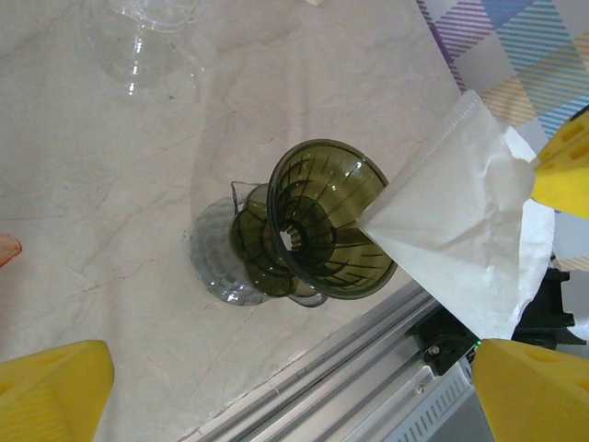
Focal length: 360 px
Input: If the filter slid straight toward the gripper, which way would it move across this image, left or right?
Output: left
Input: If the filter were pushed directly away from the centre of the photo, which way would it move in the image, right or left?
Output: right
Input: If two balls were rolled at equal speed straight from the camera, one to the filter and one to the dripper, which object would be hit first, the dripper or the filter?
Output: the filter
